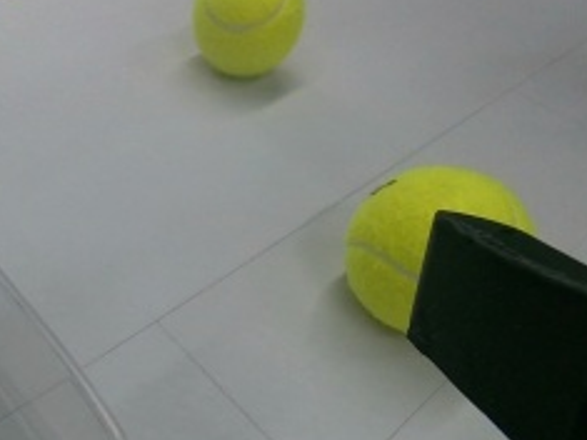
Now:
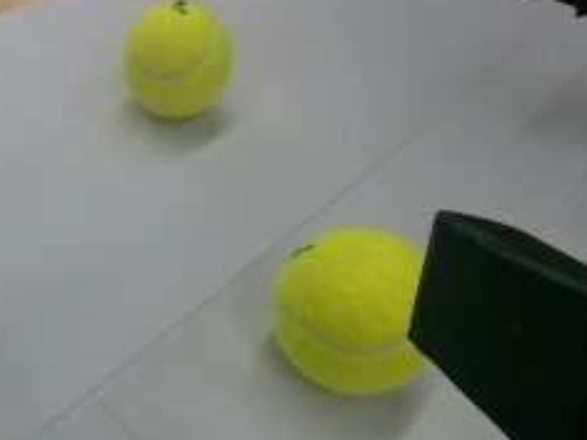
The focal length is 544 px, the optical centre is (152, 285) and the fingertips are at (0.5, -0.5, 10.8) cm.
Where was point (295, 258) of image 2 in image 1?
[375, 195]
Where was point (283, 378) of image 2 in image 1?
[351, 321]
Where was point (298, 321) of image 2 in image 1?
[377, 253]
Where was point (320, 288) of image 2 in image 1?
[405, 219]
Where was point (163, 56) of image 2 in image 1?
[237, 7]
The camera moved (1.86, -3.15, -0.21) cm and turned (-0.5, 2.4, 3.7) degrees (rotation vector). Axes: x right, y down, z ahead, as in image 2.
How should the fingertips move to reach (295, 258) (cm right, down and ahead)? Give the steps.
Same point in image 1: (375, 195)
Lens distortion: small
Without the rotation = (375, 195) rotated by (0.5, -2.4, -3.7) degrees = (343, 178)
Disparity in y = 178 − 258 = -80 px
Pixels from centre = 178 − 285 = -107 px
Depth = (focal length × move down − pixels from centre × move ahead) ÷ disparity = (544 × (-3.15) − (-107) × (-0.21)) ÷ (-80) = (-1713.6 − 22.47) ÷ (-80) = -1736.07 ÷ (-80) = 21.7 cm
Right of the camera = (x − centre x) × depth ÷ focal length = (295 − 152) × 21.7 ÷ 544 = 5.7 cm
Down from the camera = (y − centre y) × depth ÷ focal length = (258 − 285) × 21.7 ÷ 544 = -1.1 cm
Offset = (right, down, depth) − fingertips = (5.7, -1.1, 21.7) − (0.5, -0.5, 10.8) = (5.2, -0.6, 10.9) cm
Would the fingertips close on that exact spot? no
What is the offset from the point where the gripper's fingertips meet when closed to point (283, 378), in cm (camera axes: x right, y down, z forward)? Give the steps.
Same point in image 1: (351, 321)
Lens distortion: small
Without the rotation = (351, 321) rotated by (0.5, -2.4, -3.7) degrees = (327, 304)
Disparity in y = 304 − 378 = -74 px
Pixels from centre = 304 − 285 = 19 px
Depth = (focal length × move down − pixels from centre × move ahead) ÷ disparity = (544 × (-3.15) − 19 × (-0.21)) ÷ (-74) = (-1713.6 − (-3.99)) ÷ (-74) = -1709.61 ÷ (-74) = 23.1 cm
Right of the camera = (x − centre x) × depth ÷ focal length = (283 − 152) × 23.1 ÷ 544 = 5.6 cm
Down from the camera = (y − centre y) × depth ÷ focal length = (378 − 285) × 23.1 ÷ 544 = 3.9 cm
Offset = (right, down, depth) − fingertips = (5.6, 3.9, 23.1) − (0.5, -0.5, 10.8) = (5.1, 4.4, 12.3) cm
Would the fingertips close on that exact spot? no
